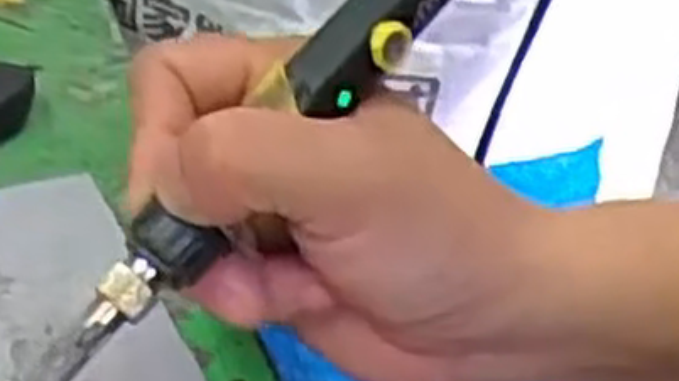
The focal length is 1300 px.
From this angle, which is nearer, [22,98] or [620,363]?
[620,363]

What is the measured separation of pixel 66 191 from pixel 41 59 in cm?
9.7

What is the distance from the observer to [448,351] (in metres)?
0.312

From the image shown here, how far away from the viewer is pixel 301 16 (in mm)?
545

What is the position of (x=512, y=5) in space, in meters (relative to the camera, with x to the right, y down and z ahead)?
(0.070, -0.075, 0.529)

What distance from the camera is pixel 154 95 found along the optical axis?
0.302 meters

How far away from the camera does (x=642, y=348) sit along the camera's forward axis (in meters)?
0.315

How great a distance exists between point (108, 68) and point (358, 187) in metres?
0.213

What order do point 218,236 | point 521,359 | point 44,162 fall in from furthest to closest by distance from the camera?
point 44,162 > point 521,359 > point 218,236

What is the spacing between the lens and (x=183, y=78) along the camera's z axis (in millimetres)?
304

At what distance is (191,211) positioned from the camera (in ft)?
0.910

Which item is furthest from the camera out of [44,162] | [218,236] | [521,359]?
[44,162]

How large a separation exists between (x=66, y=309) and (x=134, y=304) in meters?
0.063

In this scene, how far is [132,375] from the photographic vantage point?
1.048ft

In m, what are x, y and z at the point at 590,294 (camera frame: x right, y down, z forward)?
(0.059, 0.024, 0.310)

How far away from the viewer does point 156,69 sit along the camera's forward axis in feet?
1.000

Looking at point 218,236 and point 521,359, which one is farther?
point 521,359

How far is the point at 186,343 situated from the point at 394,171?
0.092 meters

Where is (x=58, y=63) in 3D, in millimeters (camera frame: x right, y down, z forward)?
(-101, -46, 463)

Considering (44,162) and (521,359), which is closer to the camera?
(521,359)

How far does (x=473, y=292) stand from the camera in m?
0.294

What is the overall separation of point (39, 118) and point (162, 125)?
153 millimetres

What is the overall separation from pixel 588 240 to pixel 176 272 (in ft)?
0.330
